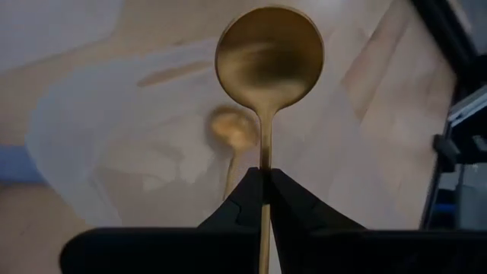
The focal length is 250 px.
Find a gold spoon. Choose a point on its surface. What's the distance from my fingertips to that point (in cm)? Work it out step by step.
Where the fingertips would meet: at (268, 182), depth ≈ 11.0 cm
Gold spoon: at (269, 57), depth ≈ 8.7 cm
Forward = object depth − fingertip depth = 8.7 − 11.0 = -2.3 cm
Right of the fingertips ≈ -0.1 cm
Down from the fingertips ≈ -4.8 cm
Distance = √(forward² + right² + down²) = √((-2.3)² + (-0.1)² + (-4.8)²) = 5.3 cm
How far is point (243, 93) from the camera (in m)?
0.088
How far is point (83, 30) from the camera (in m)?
0.149
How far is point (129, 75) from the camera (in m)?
0.158
